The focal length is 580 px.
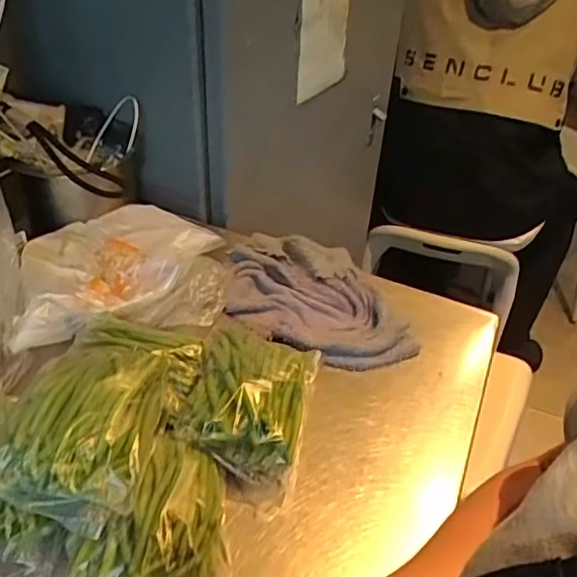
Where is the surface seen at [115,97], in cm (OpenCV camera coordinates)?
(-25.0, -27.6, 83.5)

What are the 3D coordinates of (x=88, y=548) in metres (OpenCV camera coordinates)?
(-0.131, 0.170, 0.378)

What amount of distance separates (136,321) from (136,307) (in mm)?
14

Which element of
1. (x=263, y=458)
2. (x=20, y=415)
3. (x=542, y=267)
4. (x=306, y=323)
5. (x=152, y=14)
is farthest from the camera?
(x=542, y=267)

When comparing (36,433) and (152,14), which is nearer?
(36,433)

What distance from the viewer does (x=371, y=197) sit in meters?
1.299

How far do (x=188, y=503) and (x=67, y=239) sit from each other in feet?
1.113

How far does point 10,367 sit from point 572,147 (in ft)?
4.970

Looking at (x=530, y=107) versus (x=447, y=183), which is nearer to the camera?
(x=530, y=107)

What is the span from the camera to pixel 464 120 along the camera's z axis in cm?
112.6

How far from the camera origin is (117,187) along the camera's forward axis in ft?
2.053

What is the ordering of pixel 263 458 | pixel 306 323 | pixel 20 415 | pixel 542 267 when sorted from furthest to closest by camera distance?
pixel 542 267 > pixel 306 323 > pixel 263 458 > pixel 20 415

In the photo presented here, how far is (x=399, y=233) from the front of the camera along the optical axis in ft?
4.342

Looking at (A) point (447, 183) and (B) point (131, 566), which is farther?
(A) point (447, 183)

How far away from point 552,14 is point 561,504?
1162mm

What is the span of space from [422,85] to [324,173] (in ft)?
0.887

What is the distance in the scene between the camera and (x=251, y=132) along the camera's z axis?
1.043 meters

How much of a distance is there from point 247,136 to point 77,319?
60.7cm

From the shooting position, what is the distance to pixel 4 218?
507mm

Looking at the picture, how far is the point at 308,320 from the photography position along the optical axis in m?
0.617

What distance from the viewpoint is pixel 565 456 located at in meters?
0.246

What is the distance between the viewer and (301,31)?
758 mm

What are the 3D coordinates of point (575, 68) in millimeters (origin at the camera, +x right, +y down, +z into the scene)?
(585, -449, 1180)
